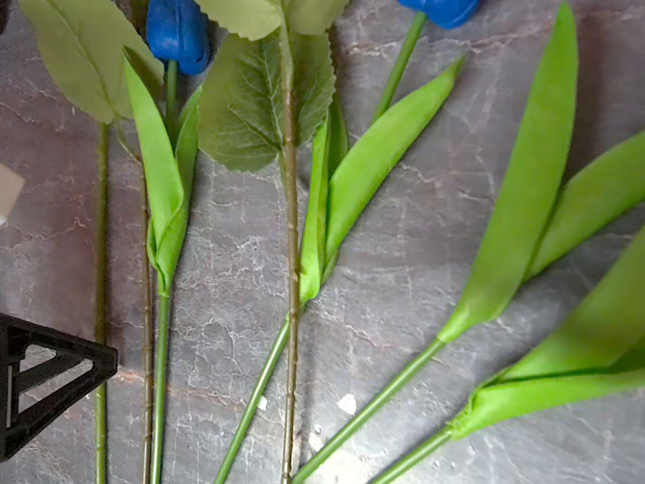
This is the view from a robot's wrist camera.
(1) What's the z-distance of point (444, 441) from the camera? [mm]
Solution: about 175 millimeters
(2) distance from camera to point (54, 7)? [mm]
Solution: about 231 millimeters
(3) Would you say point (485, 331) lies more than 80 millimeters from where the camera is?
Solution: yes
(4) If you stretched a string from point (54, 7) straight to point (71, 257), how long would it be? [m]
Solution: about 0.145 meters
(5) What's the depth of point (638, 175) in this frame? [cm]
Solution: about 14.4 centimeters
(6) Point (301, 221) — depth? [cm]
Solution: about 21.9 centimeters
